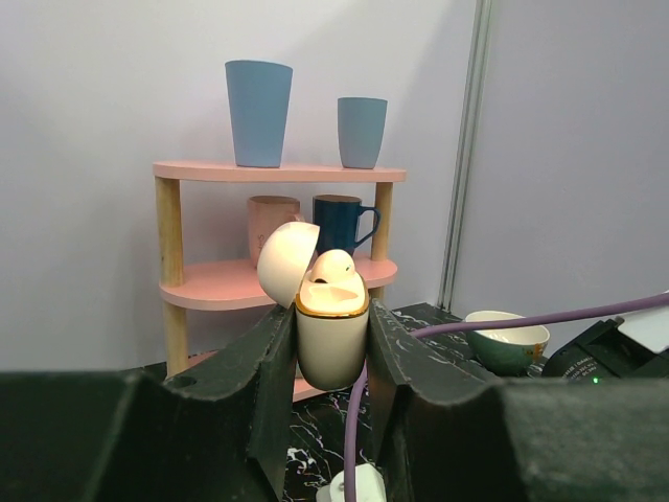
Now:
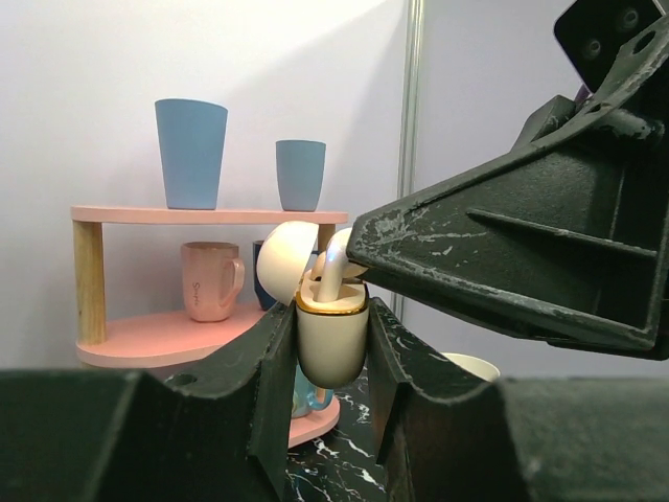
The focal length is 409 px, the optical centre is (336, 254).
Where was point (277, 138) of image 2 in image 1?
[339, 95]
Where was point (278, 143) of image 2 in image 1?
[340, 100]
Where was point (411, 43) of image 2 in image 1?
out of view
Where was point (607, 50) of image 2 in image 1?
moved
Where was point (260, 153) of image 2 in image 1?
[323, 106]
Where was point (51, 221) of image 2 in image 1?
[136, 174]
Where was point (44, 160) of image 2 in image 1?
[128, 118]
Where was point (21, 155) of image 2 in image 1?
[110, 113]
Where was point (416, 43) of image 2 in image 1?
out of view
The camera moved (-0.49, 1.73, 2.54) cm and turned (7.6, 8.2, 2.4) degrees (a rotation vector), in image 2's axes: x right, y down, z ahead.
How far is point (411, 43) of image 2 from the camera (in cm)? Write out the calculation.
Match in image 1: out of view, so can't triangulate
Depth by eye ≈ 99.4 cm
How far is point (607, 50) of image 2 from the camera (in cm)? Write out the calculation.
Match in image 1: it moved, so can't triangulate
Depth by eye ≈ 17.4 cm
